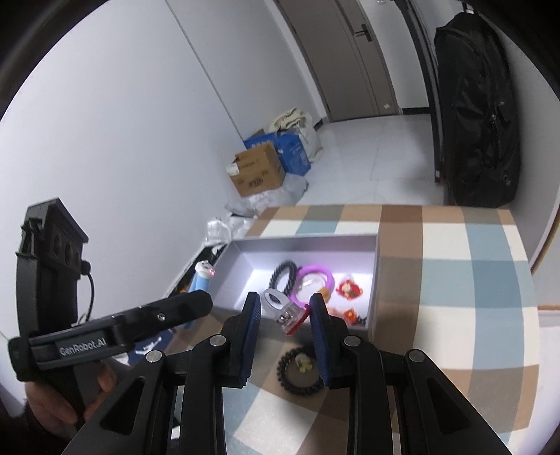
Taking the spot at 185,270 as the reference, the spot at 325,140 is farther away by 77.8 centimetres.
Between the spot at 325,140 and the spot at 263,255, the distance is 186.0 centimetres.
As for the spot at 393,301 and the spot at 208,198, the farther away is the spot at 208,198.
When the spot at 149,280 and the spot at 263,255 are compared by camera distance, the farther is the spot at 149,280.
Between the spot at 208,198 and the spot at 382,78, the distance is 206.4 centimetres.
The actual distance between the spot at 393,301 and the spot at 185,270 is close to 105.8 centimetres.
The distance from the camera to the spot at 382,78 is 156.8 centimetres.
